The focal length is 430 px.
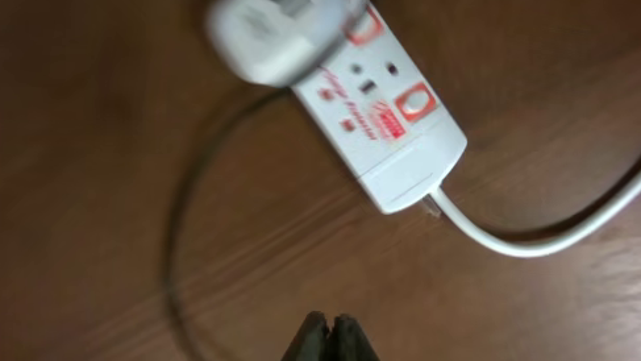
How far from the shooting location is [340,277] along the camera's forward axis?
0.31 m

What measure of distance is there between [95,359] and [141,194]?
0.467 feet

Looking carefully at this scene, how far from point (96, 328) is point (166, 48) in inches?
9.04

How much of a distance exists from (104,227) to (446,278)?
264 mm

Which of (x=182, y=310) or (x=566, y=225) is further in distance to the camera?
(x=182, y=310)

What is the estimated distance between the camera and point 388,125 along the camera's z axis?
0.27 meters

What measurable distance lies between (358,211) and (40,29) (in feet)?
0.94

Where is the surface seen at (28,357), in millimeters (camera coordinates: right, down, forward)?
(-244, 148, 363)

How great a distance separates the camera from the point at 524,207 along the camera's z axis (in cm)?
28.3

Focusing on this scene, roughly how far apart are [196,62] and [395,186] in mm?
172

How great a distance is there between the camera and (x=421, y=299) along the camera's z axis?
300 mm

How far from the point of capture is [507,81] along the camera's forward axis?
280mm

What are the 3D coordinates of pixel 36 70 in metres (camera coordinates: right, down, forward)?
(-0.226, -0.087, 0.343)

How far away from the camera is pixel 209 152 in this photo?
321 millimetres

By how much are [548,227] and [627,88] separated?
4.02 inches

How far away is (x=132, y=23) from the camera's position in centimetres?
32.5

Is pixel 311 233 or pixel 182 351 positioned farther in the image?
pixel 182 351

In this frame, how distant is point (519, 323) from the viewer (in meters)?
0.29

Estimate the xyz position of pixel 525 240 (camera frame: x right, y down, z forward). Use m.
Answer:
(0.139, 0.041, 0.285)

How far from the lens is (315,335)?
0.08m
